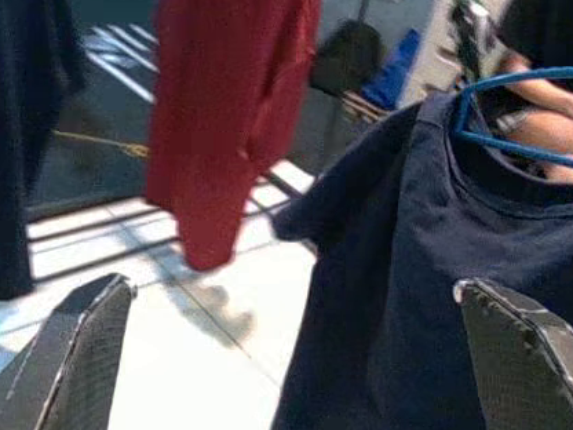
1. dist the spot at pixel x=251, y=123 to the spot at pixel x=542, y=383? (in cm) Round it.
~99 centimeters
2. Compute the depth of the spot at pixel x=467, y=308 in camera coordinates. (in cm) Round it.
It's roughly 11 centimeters from the lens.
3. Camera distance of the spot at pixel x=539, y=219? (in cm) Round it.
It's about 35 centimeters away.
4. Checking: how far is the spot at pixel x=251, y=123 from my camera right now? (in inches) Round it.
Estimated at 41 inches.
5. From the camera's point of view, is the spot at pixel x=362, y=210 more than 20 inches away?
Nope.
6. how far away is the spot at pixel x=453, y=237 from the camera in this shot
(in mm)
Close to 372 millimeters.
